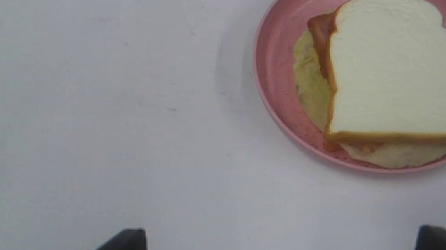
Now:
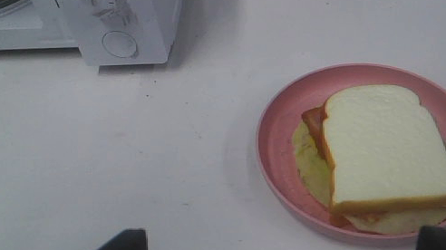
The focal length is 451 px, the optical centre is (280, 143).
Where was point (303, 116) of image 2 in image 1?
[309, 23]
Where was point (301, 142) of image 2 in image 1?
[303, 54]
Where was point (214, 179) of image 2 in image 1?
[205, 85]
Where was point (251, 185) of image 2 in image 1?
[245, 95]
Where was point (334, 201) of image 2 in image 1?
[331, 130]
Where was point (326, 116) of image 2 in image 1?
[335, 29]
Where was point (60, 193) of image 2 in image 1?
[38, 82]
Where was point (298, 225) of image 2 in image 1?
[290, 144]
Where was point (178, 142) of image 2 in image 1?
[168, 37]
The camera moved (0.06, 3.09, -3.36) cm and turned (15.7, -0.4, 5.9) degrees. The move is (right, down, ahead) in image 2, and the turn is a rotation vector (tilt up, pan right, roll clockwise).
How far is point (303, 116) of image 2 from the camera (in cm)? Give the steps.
Same point in image 1: (309, 23)
Lens distortion: small
With the camera's turn undone = (309, 23) rotated by (-15.7, 0.4, -5.9) degrees = (305, 147)
Disparity in y = 147 - 116 = 31 px
Pixels from centre = 147 - 143 = 4 px
Depth = (focal length * move down - pixels from centre * move ahead) / disparity = (451 * 3.09 - 4 * (-3.36)) / 31 = (1393.59 - (-13.44)) / 31 = 1407.03 / 31 = 45.4 cm
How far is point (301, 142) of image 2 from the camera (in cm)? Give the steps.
Same point in image 1: (303, 54)
Lens distortion: small
With the camera's turn undone = (303, 54) rotated by (-15.7, 0.4, -5.9) degrees = (303, 177)
Disparity in y = 177 - 142 = 35 px
Pixels from centre = 177 - 143 = 34 px
Depth = (focal length * move down - pixels from centre * move ahead) / disparity = (451 * 3.09 - 34 * (-3.36)) / 35 = (1393.59 - (-114.24)) / 35 = 1507.83 / 35 = 43.1 cm
